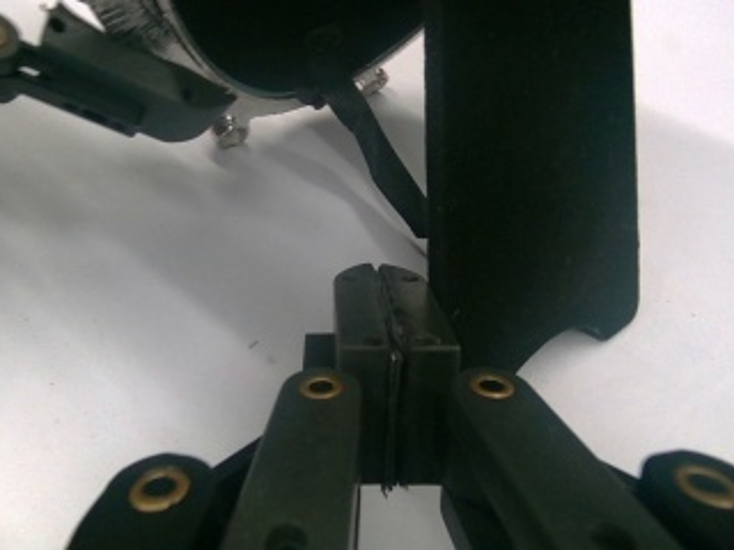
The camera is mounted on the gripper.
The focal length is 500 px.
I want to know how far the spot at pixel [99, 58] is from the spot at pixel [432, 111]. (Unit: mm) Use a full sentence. The distance separating the spot at pixel [99, 58] and the spot at pixel [432, 111] is roughly 69 millimetres.
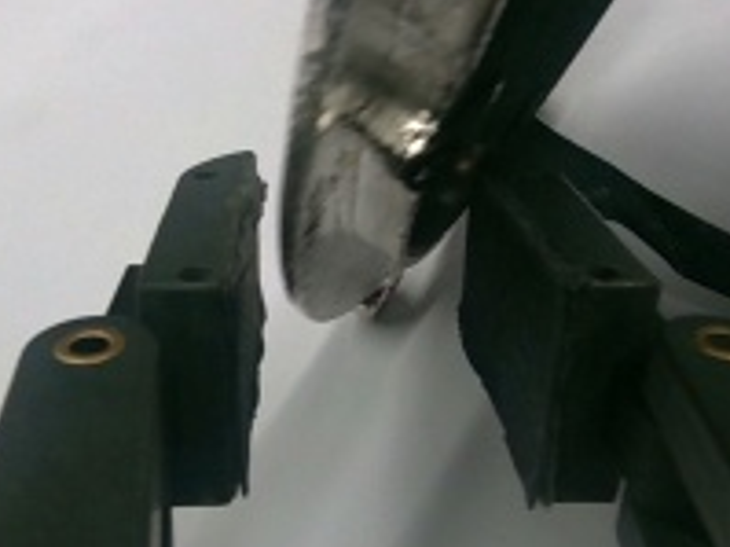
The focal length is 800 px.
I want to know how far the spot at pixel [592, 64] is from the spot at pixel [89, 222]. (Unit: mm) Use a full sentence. The distance separating the spot at pixel [592, 64] and the spot at pixel [89, 222] is roughly 126 millimetres.
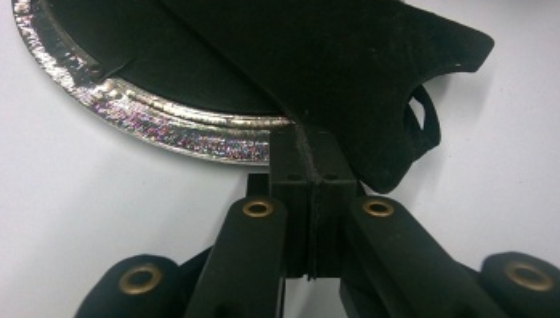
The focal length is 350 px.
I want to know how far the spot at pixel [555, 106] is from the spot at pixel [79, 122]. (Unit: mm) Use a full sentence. The distance separating the spot at pixel [555, 106] and the spot at pixel [79, 122] is roughly 167 millimetres.
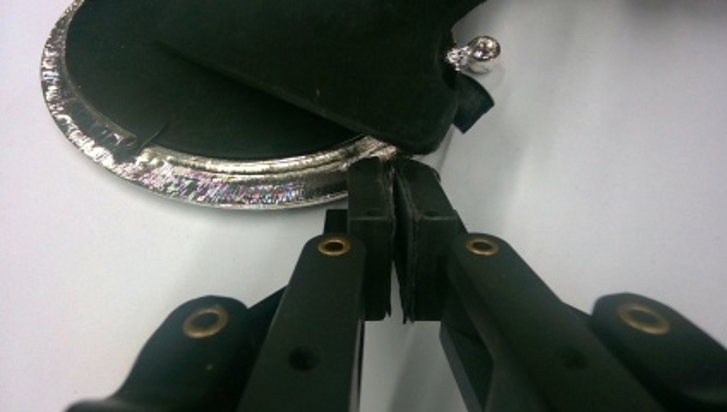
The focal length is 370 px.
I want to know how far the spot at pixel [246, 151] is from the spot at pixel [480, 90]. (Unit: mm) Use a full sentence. The distance separating the spot at pixel [246, 151] and the spot at pixel [480, 90] is roughly 78 millimetres.
